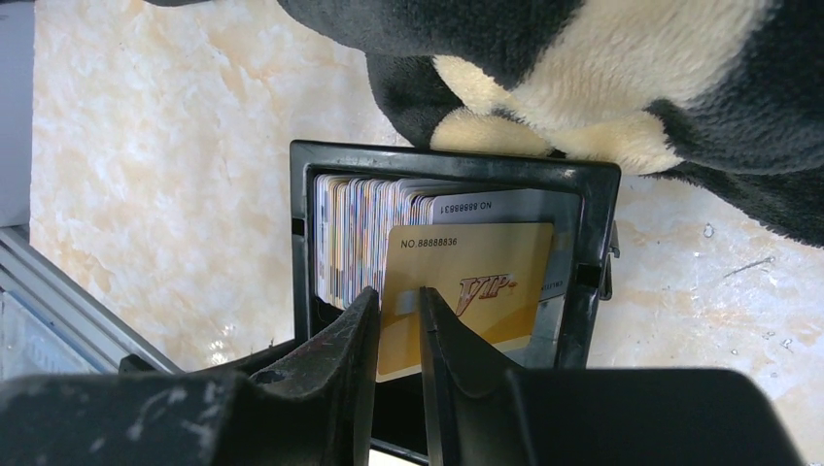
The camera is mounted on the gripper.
Relative to the gripper, the gold card at (479,261) is on the right.
Horizontally, the gripper falls on this side of the card holder at (588,180) in the photo: left
Vertical direction in the photo, the card holder at (588,180) to the gold card at (479,261): down.
